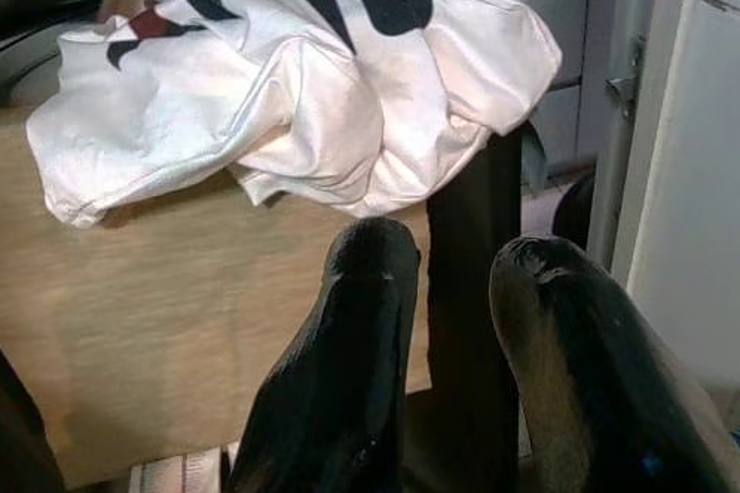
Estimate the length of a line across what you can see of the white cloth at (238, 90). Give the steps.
True size: about 31.2 cm
Edge pixels: (52, 97), (550, 79)
Size in pixels = sqrt((550 - 52)^2 + (97 - 79)^2) = 498 px
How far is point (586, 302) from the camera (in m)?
0.073
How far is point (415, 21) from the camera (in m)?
0.372
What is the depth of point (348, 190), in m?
0.354
